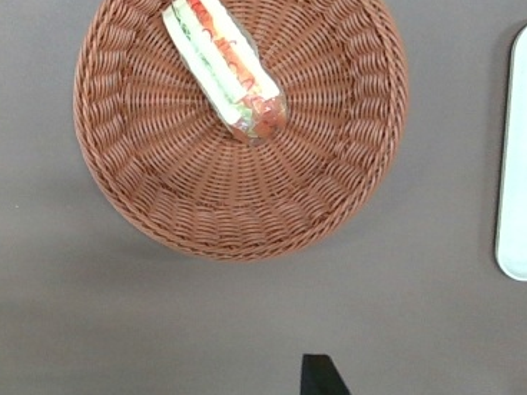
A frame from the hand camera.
Gripper-frame vertical error to the sandwich? In cm, please. Number only. Positive means up.
Answer: +9.9
sideways offset the sandwich vs gripper
In cm, please. Number only. Positive means right.
Answer: +4.5
Still short of the basket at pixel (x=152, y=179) after the jaws advance 20 cm straight ahead?
Answer: yep
Teleop check — nudging the hand 15 cm forward, would it still be short of the sandwich?
Answer: yep
